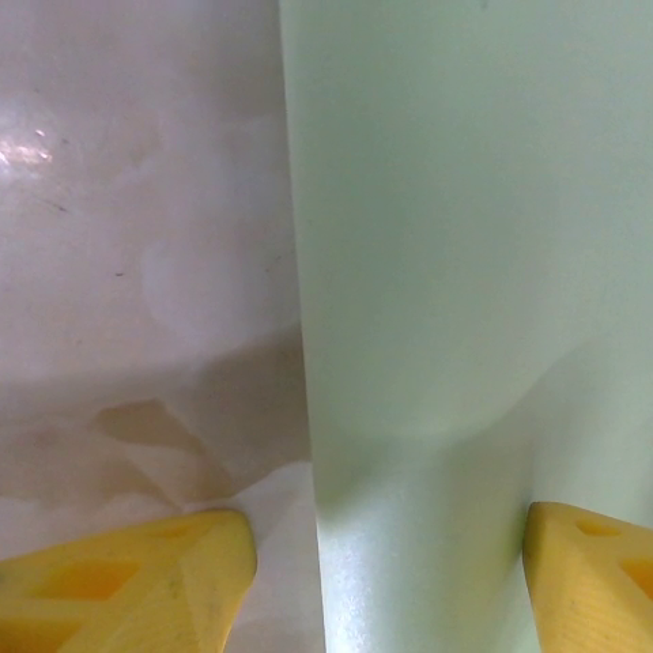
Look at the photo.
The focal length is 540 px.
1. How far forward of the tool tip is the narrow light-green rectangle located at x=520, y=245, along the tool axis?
1.0 cm
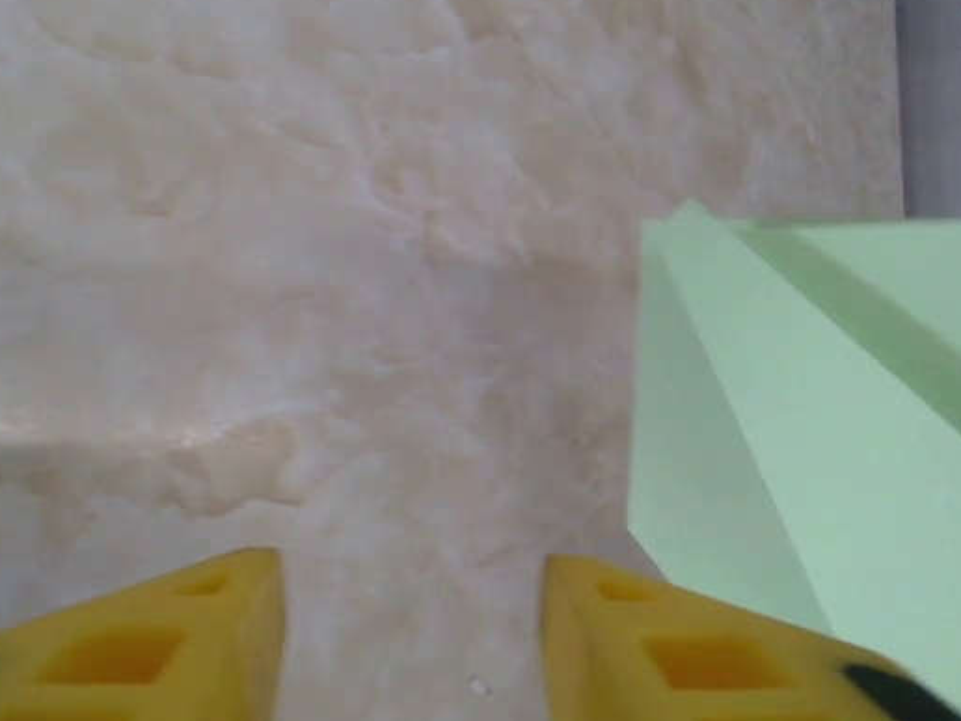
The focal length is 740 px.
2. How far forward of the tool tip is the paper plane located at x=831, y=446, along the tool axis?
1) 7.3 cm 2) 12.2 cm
1
